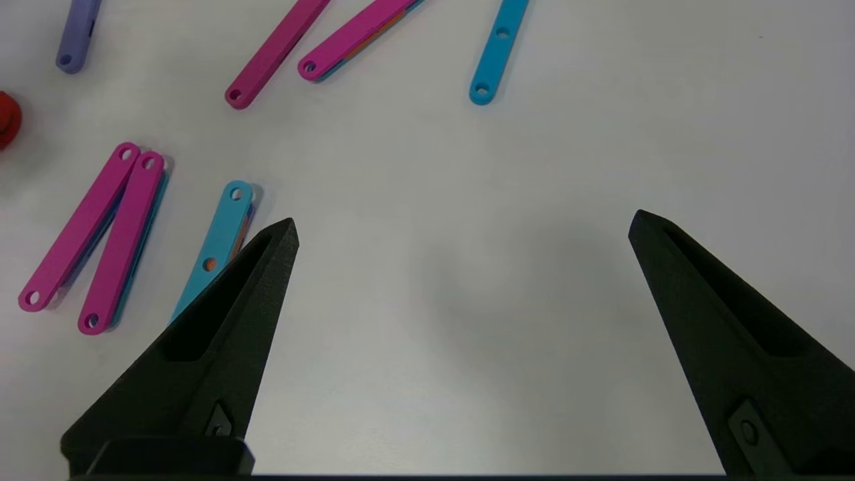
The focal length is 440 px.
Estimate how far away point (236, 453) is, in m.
0.06
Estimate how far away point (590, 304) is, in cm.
26.2
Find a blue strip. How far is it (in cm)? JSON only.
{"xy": [503, 29], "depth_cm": 31.8}
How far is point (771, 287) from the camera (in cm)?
25.7
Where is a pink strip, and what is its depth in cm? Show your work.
Location: (69, 246)
Endpoints: (27, 310), (135, 146)
Size in pixels = √((135 − 27)² + (310 − 146)²) = 196 px
Real size ≈ 12.7 cm
Depth = focal length × real size / size in pixels = 440 × 12.7 / 196 = 28.5 cm
